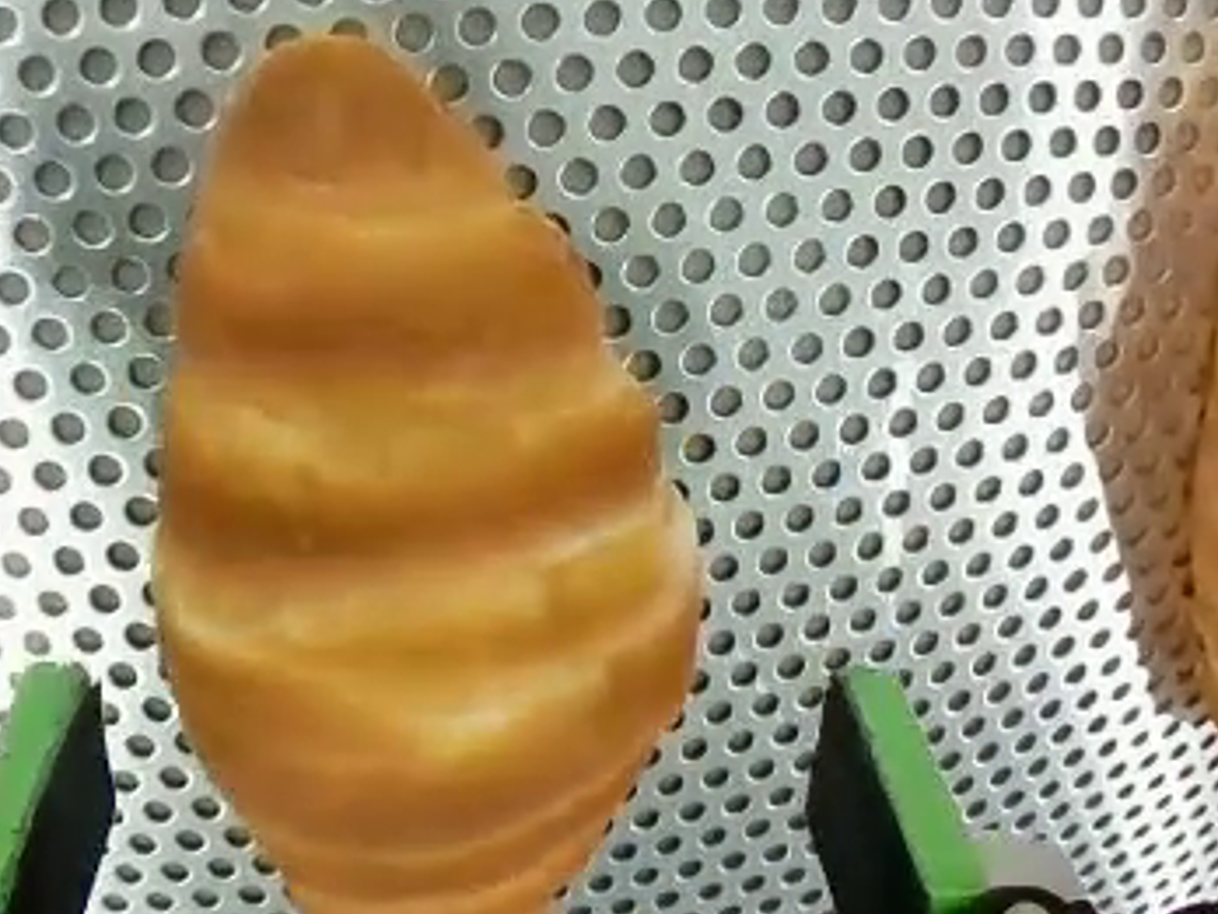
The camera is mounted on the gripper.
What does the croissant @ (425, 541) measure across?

63 millimeters

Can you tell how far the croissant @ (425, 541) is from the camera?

132 millimeters

